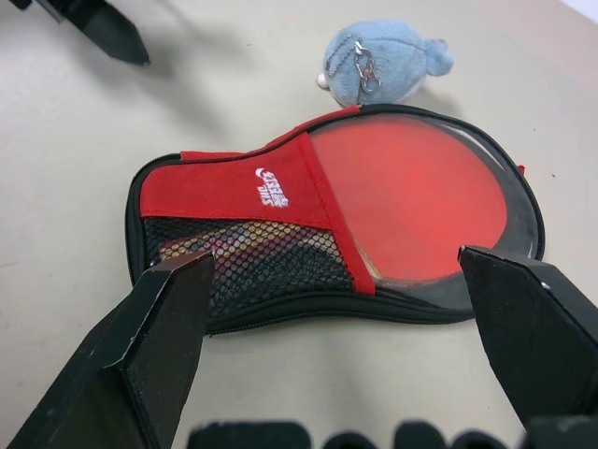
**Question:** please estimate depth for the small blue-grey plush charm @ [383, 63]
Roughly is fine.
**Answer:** 25 cm

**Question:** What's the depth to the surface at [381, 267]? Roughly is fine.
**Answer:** 20 cm

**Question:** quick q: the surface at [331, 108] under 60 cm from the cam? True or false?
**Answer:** True

